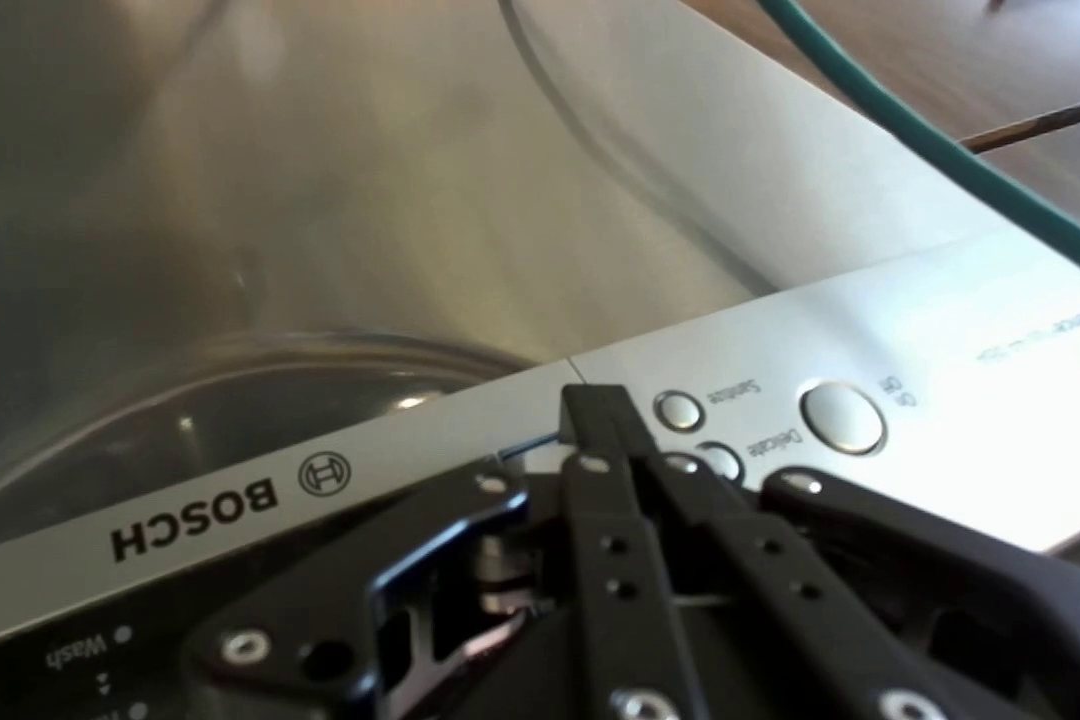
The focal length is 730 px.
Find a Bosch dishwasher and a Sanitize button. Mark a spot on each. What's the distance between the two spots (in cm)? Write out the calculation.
Bosch dishwasher: at (434, 199), depth: about 26.3 cm
Sanitize button: at (679, 412), depth: about 18.2 cm
Gap in the image plane: about 9.5 cm
Depth gap = 26.3 - 18.2 = 8.1 cm
Distance = sqrt(gap in the image plane^2 + depth gap^2) = sqrt(9.5^2 + 8.1^2) = 12.5 cm
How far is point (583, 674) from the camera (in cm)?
7.3
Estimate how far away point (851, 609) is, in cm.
8.5
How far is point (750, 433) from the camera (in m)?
0.181
